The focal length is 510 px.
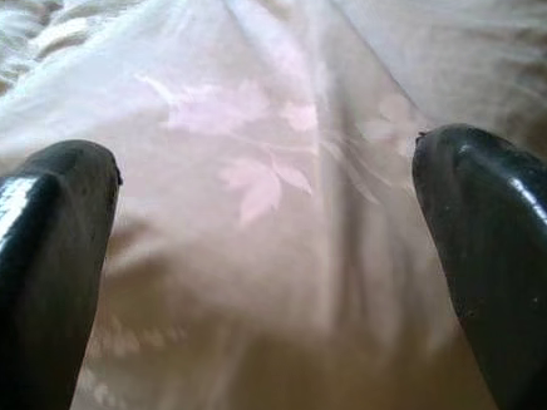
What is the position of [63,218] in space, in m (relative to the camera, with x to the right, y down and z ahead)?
(-0.028, 0.002, 0.068)

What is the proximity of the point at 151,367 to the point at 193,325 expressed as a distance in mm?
42

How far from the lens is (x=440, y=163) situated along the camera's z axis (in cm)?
8.7

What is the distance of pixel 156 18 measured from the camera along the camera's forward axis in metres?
0.40

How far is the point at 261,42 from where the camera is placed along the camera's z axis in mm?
343

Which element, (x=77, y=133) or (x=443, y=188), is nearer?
(x=443, y=188)

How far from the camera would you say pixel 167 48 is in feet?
1.19

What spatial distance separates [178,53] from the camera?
1.157ft

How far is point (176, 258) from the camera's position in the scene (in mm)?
238

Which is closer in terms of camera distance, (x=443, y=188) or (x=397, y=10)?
(x=443, y=188)

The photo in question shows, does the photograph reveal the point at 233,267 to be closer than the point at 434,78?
Yes

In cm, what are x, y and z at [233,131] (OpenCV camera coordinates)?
(-2.2, -4.1, 28.5)

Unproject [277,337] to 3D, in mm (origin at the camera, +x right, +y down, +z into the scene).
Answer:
(2, 56, 211)

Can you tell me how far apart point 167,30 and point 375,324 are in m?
0.28

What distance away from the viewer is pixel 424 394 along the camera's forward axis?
20.6cm

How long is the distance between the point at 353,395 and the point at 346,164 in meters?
0.11

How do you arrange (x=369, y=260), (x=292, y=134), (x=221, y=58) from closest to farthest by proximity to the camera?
(x=369, y=260)
(x=292, y=134)
(x=221, y=58)

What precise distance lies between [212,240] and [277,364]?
65mm

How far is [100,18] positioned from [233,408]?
54.1cm

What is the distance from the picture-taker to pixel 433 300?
21.3 cm

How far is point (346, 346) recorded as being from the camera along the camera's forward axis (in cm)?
20.3

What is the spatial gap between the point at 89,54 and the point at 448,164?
35.7cm

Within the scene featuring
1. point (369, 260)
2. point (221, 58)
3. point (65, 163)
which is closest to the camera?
point (65, 163)
